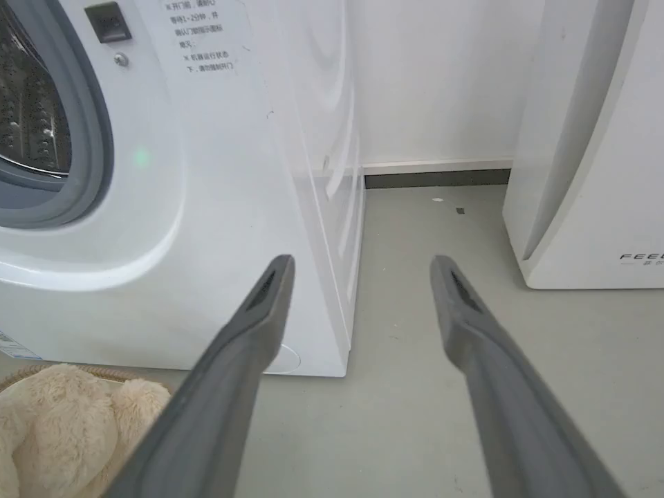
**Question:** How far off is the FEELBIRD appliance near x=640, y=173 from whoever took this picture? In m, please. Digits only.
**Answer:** 0.376

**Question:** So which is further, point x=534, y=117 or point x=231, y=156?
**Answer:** point x=534, y=117

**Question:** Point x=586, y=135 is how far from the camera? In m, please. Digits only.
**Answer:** 0.401

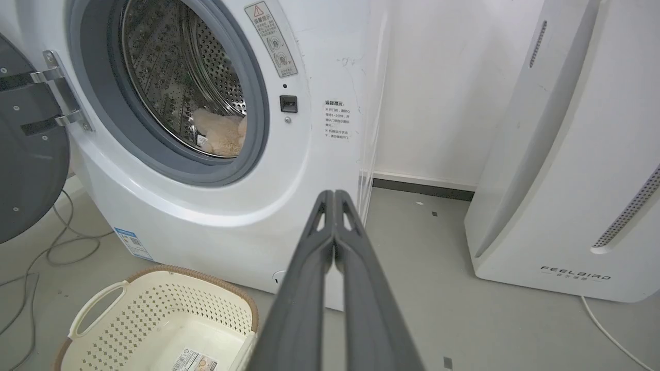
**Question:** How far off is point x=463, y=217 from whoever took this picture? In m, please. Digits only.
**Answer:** 0.850

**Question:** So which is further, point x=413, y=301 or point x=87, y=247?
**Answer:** point x=87, y=247

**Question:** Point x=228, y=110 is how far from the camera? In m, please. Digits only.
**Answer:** 0.659

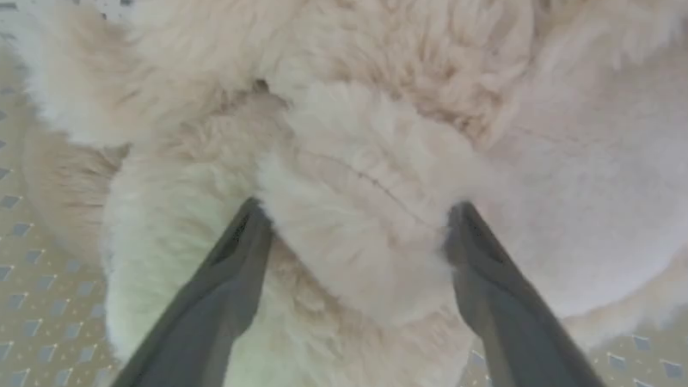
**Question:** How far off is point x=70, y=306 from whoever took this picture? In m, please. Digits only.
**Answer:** 0.187

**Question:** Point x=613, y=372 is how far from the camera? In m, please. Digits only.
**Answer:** 0.161

